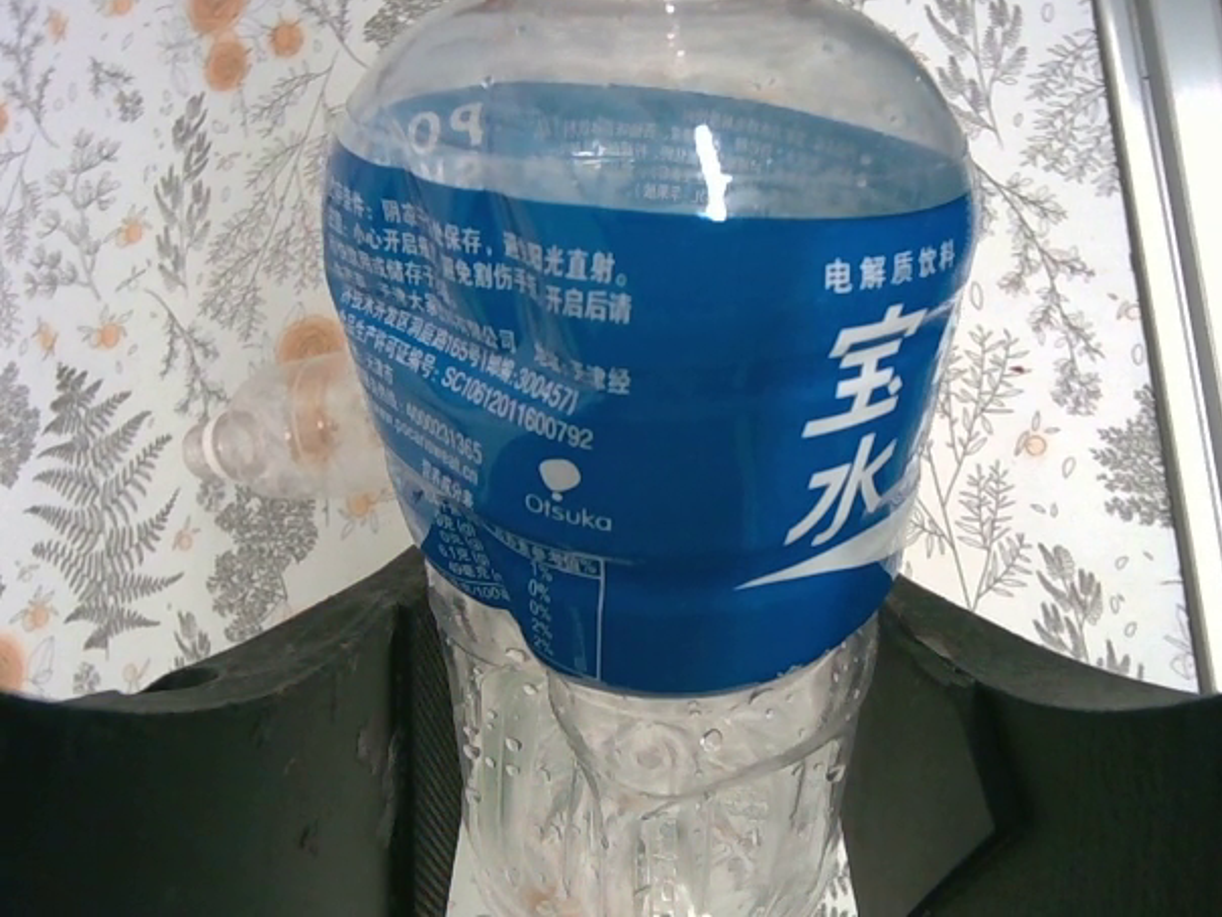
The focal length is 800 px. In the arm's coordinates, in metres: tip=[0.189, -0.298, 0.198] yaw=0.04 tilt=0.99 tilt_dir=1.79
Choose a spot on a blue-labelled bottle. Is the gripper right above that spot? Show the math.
Blue-labelled bottle: at (648, 411)
Spot straight below the gripper: (646, 532)
Error right in the image: about 0.024 m
Error up in the image: about 0.011 m
Image right, in the arm's axes = (cos(yaw), sin(yaw)) = (cos(0.04), sin(0.04)) = (0.999, 0.040)
Image up, in the arm's axes = (-sin(yaw), cos(yaw)) = (-0.040, 0.999)
Move = error right * image right + error up * image up = 0.024 * (0.999, 0.040) + 0.011 * (-0.040, 0.999) = (0.024, 0.012) m
Target = tip + move = (0.189, -0.298) + (0.024, 0.012) = (0.213, -0.286) m
Length of the move = sqrt(0.024^2 + 0.012^2) = 0.027 m
Lined up (within 0.02 m)? 0.027 >= 0.02, so no
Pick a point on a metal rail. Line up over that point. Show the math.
Metal rail: at (1194, 310)
Spot straight below the gripper: (646, 532)
Error right in the image: about 0.162 m
Error up in the image: about 0.082 m
Image right, in the arm's axes = (cos(yaw), sin(yaw)) = (cos(0.04), sin(0.04)) = (0.999, 0.040)
Image up, in the arm's axes = (-sin(yaw), cos(yaw)) = (-0.040, 0.999)
Move = error right * image right + error up * image up = 0.162 * (0.999, 0.040) + 0.082 * (-0.040, 0.999) = (0.159, 0.088) m
Target = tip + move = (0.189, -0.298) + (0.159, 0.088) = (0.348, -0.210) m
Length of the move = sqrt(0.159^2 + 0.088^2) = 0.182 m
Already lined up (within 0.02 m)? 0.182 >= 0.02, so no
